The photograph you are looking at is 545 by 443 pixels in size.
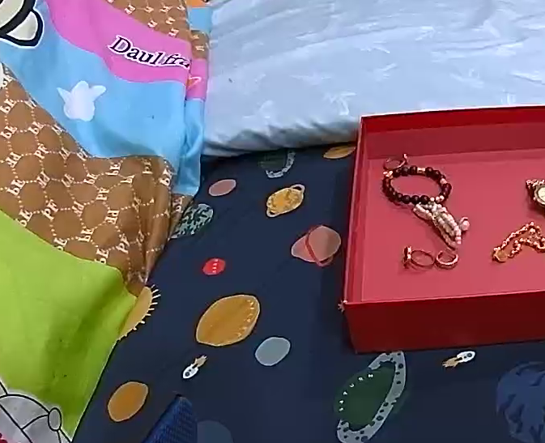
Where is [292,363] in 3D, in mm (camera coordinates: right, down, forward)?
(12, 94, 324)

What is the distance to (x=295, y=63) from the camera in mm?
632

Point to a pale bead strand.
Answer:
(451, 229)

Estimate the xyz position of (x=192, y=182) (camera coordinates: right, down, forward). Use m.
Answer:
(-0.088, -0.042, 0.536)

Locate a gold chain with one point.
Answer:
[522,238]

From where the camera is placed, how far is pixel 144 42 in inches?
25.16

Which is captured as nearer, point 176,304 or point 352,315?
point 352,315

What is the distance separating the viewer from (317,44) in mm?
666

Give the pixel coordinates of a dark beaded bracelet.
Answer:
[415, 189]

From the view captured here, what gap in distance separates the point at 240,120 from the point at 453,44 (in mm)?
303

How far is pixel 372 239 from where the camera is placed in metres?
0.397

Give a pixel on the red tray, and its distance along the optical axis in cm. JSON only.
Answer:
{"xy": [528, 314], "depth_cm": 26.5}

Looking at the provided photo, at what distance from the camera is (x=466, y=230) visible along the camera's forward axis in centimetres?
37.5

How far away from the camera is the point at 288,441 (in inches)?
10.93

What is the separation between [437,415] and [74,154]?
0.407 metres

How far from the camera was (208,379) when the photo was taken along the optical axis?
1.088 ft

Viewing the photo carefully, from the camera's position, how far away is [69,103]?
51.9 centimetres

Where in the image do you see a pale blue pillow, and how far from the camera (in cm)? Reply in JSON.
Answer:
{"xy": [496, 51], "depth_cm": 56.8}

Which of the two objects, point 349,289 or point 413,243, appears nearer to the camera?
point 349,289

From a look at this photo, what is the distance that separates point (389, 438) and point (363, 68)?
1.482 ft

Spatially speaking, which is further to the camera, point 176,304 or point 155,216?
point 155,216

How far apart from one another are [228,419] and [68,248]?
0.203m
